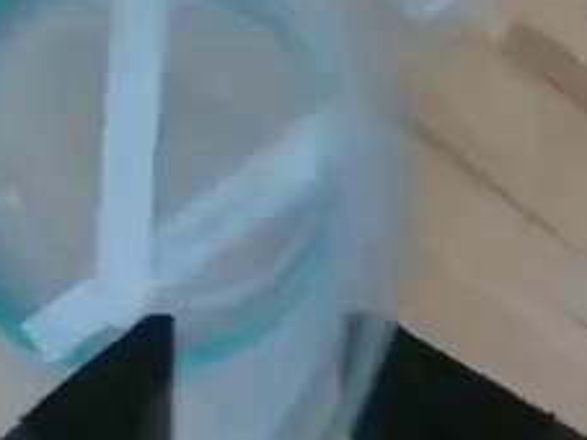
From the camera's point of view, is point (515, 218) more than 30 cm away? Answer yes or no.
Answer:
no
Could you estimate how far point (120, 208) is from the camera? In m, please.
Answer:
0.192 m
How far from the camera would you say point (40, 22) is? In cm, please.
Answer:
18.6 cm
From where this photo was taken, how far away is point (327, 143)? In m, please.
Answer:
0.190 m
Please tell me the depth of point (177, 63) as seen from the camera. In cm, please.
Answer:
18.6 cm
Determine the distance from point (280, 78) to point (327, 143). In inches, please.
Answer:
0.7 in
